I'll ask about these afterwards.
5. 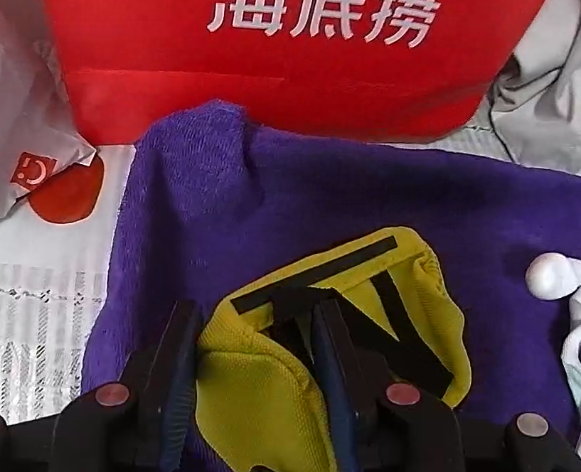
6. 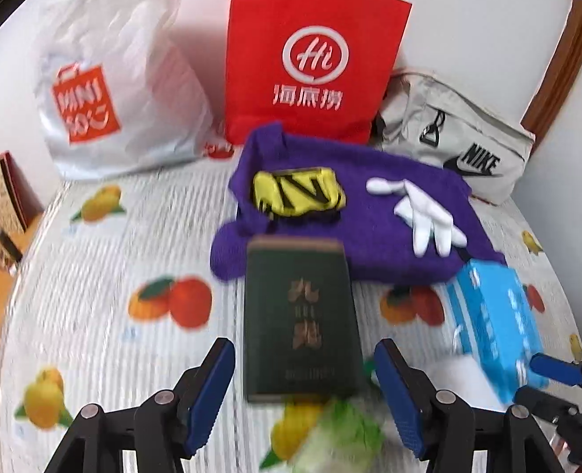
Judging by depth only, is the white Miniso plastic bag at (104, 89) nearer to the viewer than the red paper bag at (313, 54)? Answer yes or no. Yes.
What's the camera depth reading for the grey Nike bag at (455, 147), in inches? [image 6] 14.6 inches.
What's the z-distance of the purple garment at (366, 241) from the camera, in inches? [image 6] 11.9 inches.
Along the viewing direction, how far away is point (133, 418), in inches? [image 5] 2.9 inches.
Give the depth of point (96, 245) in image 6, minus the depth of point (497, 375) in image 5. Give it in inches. 2.3 inches.
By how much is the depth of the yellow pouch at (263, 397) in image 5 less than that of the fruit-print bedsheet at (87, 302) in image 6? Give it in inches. 4.2 inches.
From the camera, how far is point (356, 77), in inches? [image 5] 7.5 inches.
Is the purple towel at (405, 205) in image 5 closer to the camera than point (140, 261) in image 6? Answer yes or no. Yes.
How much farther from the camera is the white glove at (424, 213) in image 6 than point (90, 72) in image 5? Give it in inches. 5.5 inches.
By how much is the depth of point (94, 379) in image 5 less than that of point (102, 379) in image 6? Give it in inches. 1.4 inches.
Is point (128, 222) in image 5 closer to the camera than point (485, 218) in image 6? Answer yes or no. Yes.
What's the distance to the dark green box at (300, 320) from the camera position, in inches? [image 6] 6.7 inches.
